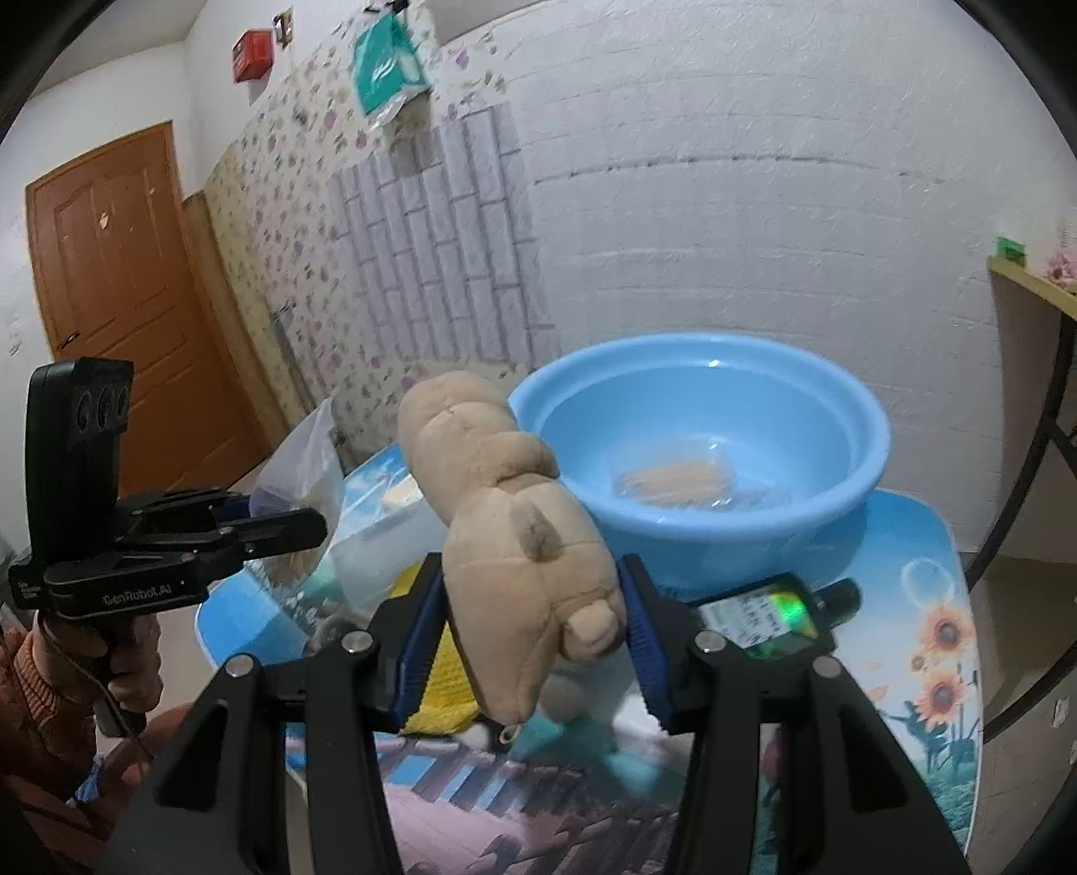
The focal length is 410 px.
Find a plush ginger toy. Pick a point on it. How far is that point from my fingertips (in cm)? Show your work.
Where the fingertips would meet: pixel (537, 567), depth ≈ 12.9 cm
Plush ginger toy: pixel (529, 569), depth ≈ 9.3 cm
Ahead = object depth - fingertip depth = 9.3 - 12.9 = -3.6 cm
Right of the fingertips ≈ -0.2 cm
Down from the fingertips ≈ -1.0 cm
Straight-line distance = √(ahead² + right² + down²) = √((-3.6)² + (-0.2)² + (-1.0)²) = 3.7 cm
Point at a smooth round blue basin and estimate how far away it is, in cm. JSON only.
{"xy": [798, 429], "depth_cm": 27.4}
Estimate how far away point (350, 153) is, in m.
0.797
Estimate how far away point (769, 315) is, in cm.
61.2
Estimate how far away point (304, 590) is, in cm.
28.7
